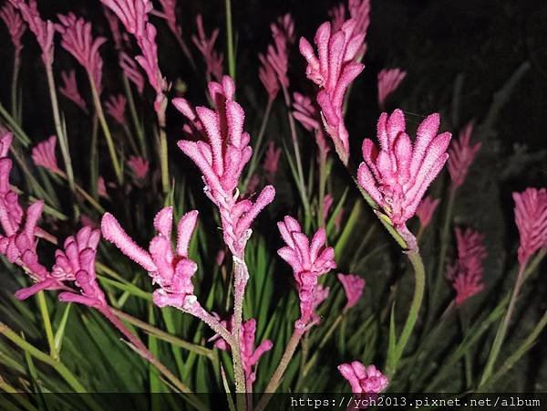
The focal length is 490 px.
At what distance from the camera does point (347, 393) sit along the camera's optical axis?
2.34 feet

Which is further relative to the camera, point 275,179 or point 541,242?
point 275,179

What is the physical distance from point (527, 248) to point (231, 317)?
1.19 feet

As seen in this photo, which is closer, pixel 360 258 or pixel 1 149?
pixel 1 149

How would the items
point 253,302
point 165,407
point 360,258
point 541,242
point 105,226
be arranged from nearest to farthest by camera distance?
1. point 105,226
2. point 541,242
3. point 165,407
4. point 253,302
5. point 360,258

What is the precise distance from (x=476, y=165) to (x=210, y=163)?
2.91 ft

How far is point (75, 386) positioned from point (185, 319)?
22cm

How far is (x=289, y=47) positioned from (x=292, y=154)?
449mm

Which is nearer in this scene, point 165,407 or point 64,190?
point 165,407

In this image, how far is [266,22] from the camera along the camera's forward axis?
53.7 inches

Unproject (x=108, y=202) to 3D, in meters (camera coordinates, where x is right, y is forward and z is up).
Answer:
(-0.37, 1.07, 0.01)

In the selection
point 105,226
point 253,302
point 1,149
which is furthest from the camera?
point 253,302

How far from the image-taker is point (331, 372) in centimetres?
81

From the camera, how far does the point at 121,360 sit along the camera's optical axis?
74cm

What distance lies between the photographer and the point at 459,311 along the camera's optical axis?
881mm

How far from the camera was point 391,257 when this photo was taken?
104cm

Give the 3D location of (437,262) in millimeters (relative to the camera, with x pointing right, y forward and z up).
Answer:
(330, 977, -115)

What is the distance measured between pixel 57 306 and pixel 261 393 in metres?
0.36

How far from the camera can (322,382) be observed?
2.52 feet

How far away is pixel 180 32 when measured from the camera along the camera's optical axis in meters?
0.90

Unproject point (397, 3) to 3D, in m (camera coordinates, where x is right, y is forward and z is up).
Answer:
(0.32, 1.26, 0.53)

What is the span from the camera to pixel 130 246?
30 centimetres

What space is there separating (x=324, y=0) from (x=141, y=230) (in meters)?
0.83
